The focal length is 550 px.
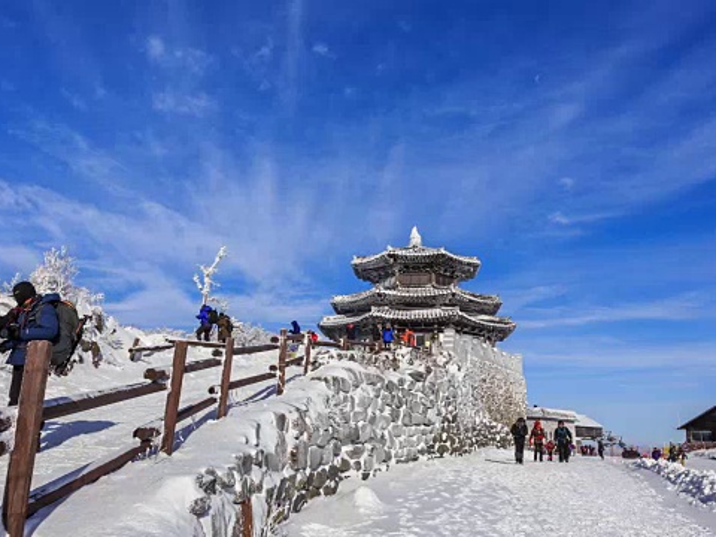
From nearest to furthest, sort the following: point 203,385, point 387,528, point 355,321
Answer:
point 387,528
point 203,385
point 355,321

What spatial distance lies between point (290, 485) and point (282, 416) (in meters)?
0.93

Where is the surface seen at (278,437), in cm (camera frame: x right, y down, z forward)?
(-101, 217, 712)

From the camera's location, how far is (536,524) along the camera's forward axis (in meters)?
8.79

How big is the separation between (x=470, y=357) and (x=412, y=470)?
13.6 m

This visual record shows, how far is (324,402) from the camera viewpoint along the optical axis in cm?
966

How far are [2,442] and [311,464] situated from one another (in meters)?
5.98

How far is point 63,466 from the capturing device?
5.53 metres

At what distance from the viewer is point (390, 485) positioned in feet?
36.9

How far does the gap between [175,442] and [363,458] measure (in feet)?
20.0

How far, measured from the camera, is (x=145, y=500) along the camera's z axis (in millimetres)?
3976

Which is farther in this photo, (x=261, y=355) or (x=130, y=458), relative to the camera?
(x=261, y=355)

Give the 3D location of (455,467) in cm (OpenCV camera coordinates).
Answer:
(270, 549, 1506)

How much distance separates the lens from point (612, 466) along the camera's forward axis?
1911 centimetres

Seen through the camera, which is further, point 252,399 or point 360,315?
point 360,315

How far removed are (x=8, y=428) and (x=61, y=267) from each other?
85.5 feet

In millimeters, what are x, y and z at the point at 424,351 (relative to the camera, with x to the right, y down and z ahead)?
(2537, 3154, 20823)

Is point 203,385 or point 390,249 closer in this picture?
point 203,385

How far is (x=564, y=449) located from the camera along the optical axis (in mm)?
18973

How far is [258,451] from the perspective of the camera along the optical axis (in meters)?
6.40

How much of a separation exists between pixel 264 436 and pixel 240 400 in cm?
259

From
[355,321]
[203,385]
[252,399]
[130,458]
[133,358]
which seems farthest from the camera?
[355,321]

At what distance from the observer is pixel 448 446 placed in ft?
59.1
